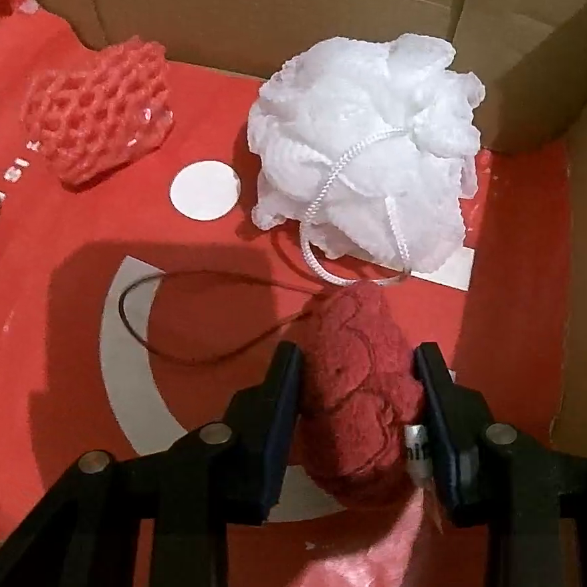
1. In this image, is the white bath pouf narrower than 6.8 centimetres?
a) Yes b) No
b
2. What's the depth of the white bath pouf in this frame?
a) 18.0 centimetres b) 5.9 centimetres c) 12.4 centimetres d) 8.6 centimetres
c
